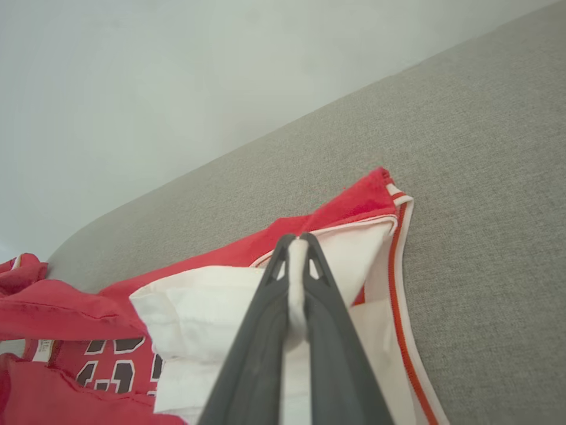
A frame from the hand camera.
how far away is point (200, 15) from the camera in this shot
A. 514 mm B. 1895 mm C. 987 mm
A.
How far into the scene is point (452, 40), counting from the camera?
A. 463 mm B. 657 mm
A.
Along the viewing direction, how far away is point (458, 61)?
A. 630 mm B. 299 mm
B.
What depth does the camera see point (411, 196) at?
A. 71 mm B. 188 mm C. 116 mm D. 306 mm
B.
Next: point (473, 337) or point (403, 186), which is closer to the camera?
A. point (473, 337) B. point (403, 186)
A.
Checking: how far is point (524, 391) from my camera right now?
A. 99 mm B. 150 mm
A.
